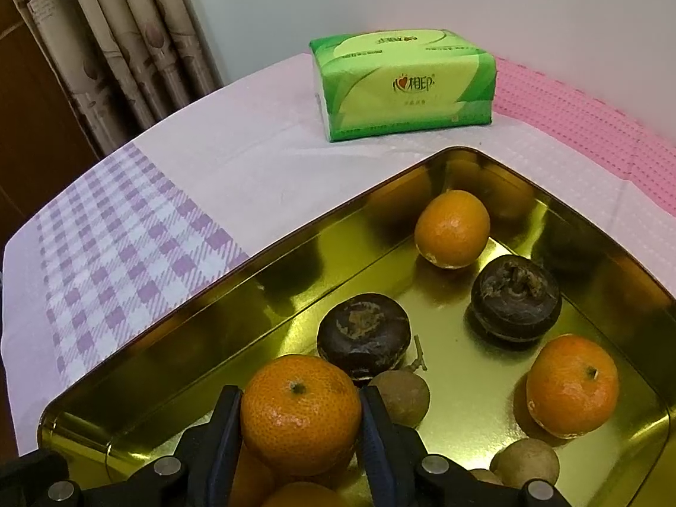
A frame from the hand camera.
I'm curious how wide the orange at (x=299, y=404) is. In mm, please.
36 millimeters

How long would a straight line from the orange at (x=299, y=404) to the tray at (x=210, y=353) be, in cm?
7.2 centimeters

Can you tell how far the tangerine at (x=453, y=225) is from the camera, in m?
0.153 meters

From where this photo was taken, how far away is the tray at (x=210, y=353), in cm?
15.9 centimeters

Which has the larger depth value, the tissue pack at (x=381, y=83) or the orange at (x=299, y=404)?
the tissue pack

